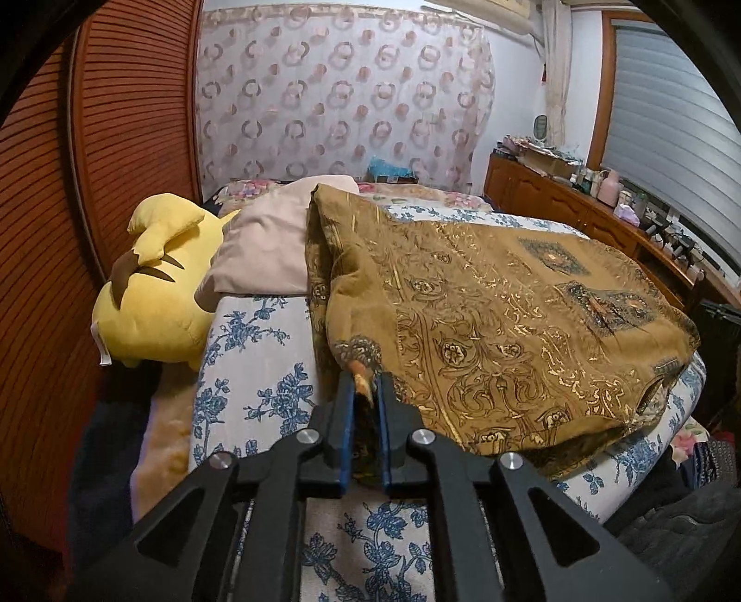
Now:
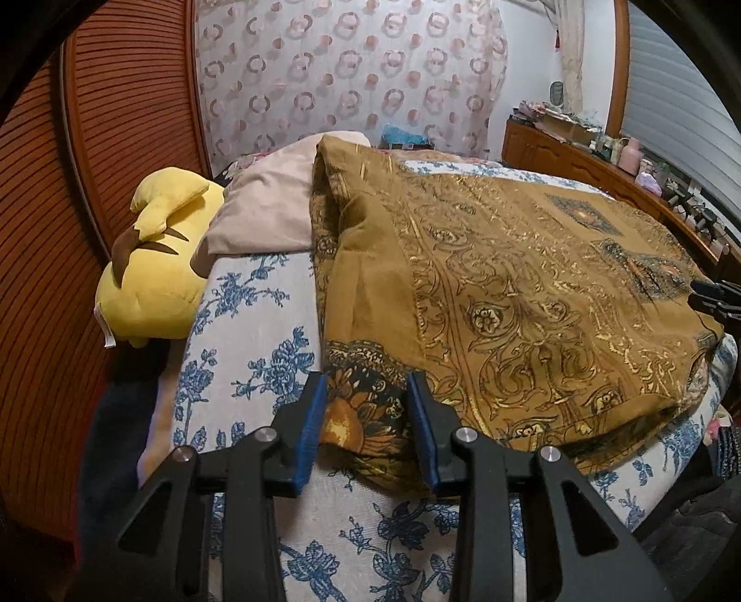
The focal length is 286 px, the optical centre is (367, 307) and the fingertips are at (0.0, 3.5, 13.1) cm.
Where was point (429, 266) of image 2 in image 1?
[409, 309]
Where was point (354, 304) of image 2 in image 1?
[346, 342]
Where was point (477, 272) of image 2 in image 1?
[448, 316]
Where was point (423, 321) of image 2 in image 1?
[402, 346]
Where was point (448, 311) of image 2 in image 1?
[423, 342]
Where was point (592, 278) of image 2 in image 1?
[551, 320]
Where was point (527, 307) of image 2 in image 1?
[487, 349]
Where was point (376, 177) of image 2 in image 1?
[365, 227]
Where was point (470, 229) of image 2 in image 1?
[444, 279]
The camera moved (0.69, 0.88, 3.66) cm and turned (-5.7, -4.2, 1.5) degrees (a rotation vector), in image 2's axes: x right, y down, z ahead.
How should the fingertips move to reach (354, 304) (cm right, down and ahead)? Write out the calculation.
Match in image 1: (346, 342)
Lens distortion: small
Corrected for the turn = (346, 342) rotated by (5.7, 4.2, -1.5) degrees = (368, 314)
Shift in x = 368 − 354 = 14 px
Pixels from centre = 368 − 367 = 1 px
Depth = (focal length × move right − pixels from centre × move ahead) / shift = (286 × 0.69 − 1 × 3.66) / 14 = (197.34 − 3.66) / 14 = 193.68 / 14 = 13.8 cm
Right of the camera = (x − centre x) × depth / focal length = (354 − 367) × 13.8 / 286 = -0.6 cm
Down from the camera = (y − centre y) × depth / focal length = (304 − 307) × 13.8 / 286 = -0.1 cm
From the fingertips = (right, down, depth) − fingertips = (-0.6, -0.1, 13.8) − (0.0, 3.5, 13.1) = (-0.6, -3.6, 0.7) cm
Between the fingers? no
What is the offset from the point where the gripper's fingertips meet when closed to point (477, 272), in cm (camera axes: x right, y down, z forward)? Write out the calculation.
Match in image 1: (448, 316)
Lens distortion: too large to triangulate
Estimated depth ≈ 16.8 cm
Right of the camera ≈ 6.8 cm
Down from the camera ≈ -2.2 cm
From the fingertips = (right, down, depth) − fingertips = (6.8, -2.2, 16.8) − (0.0, 3.5, 13.1) = (6.8, -5.7, 3.7) cm
Between the fingers? no
